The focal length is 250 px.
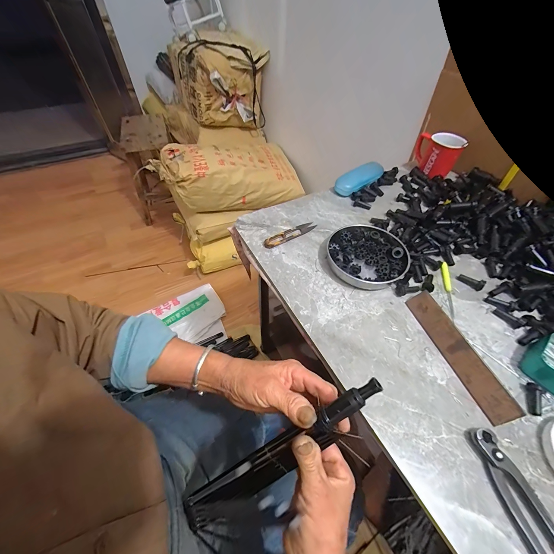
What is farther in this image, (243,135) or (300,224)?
(243,135)

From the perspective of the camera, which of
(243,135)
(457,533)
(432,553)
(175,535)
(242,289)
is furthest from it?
(243,135)

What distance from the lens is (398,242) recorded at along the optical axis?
461 mm

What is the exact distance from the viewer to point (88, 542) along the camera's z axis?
0.174 meters

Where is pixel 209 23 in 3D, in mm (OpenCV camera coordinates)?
(-412, -1549, 1514)

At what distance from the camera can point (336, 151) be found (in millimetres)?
1754

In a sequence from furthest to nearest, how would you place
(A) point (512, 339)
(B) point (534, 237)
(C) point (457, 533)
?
(B) point (534, 237) > (A) point (512, 339) > (C) point (457, 533)

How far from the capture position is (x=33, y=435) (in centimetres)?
17.1

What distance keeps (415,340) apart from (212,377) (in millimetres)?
292

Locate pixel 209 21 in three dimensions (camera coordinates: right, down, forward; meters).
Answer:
(-0.410, -1.553, 1.508)

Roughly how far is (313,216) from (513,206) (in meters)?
0.399

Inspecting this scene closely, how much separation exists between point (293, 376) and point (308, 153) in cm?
179.8

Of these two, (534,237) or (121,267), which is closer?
(534,237)

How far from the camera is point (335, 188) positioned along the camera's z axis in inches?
23.45

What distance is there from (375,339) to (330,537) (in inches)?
8.82

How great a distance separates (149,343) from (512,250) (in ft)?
2.047

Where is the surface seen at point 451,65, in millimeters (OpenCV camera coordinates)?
(442, -535, 629)

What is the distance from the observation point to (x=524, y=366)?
343 millimetres

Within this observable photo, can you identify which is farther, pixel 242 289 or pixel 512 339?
pixel 242 289

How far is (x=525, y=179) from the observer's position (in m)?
0.555

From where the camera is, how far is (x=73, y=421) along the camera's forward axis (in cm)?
19.7

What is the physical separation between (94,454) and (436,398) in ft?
1.221

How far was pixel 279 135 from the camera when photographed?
1.598 metres
